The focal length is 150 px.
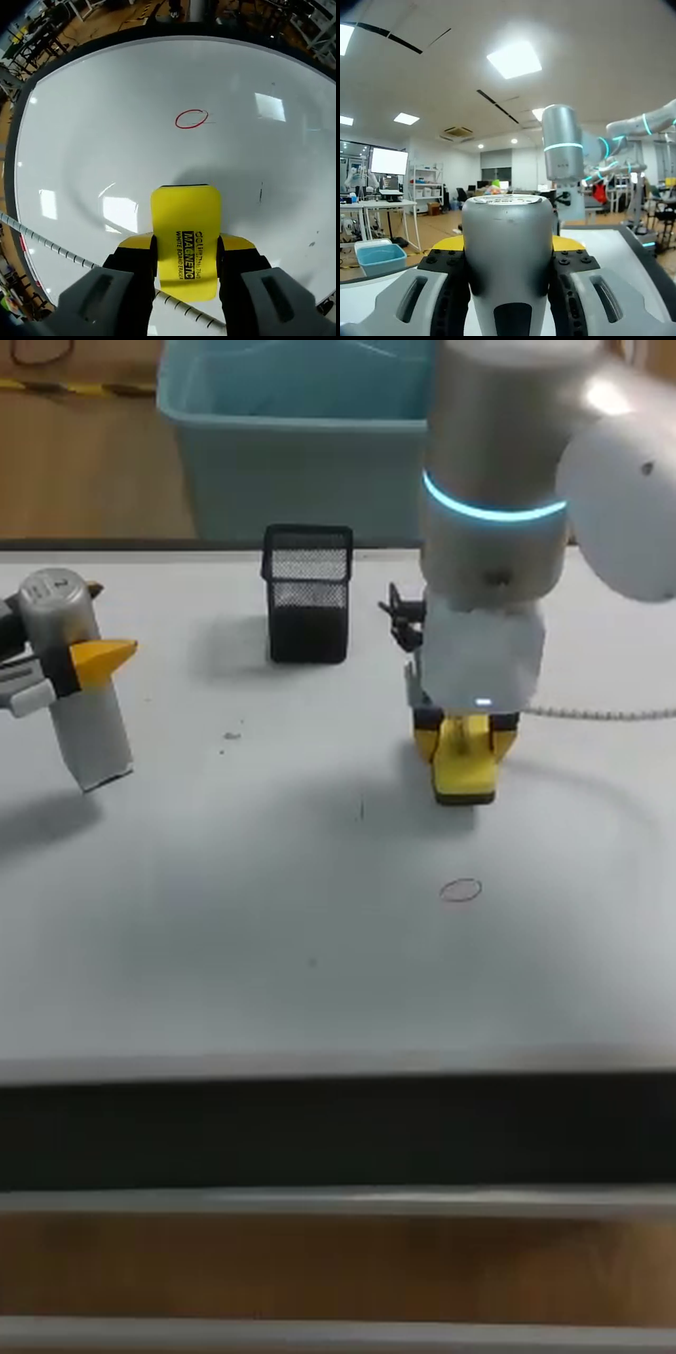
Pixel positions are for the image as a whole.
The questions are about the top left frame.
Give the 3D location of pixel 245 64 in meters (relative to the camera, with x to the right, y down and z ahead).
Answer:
(0.104, -0.149, 0.149)

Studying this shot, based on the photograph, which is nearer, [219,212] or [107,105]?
[219,212]

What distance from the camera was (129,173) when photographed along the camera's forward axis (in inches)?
6.15

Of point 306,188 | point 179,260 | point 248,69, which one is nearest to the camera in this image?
point 179,260

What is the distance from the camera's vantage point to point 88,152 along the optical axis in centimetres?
16.5

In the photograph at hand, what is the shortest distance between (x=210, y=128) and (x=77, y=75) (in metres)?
0.241

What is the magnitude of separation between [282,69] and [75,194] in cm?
35.3

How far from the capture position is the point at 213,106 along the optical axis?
0.493ft

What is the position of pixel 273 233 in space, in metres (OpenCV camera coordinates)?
(0.124, 0.079, 0.131)

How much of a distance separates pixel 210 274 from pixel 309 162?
186mm

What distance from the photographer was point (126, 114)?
6.40 inches

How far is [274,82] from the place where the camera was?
142 millimetres

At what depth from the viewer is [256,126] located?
14.3 centimetres

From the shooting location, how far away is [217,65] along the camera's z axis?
0.154 metres

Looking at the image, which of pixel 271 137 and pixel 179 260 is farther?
pixel 271 137

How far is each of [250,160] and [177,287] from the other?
14.2cm

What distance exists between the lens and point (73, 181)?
165 millimetres
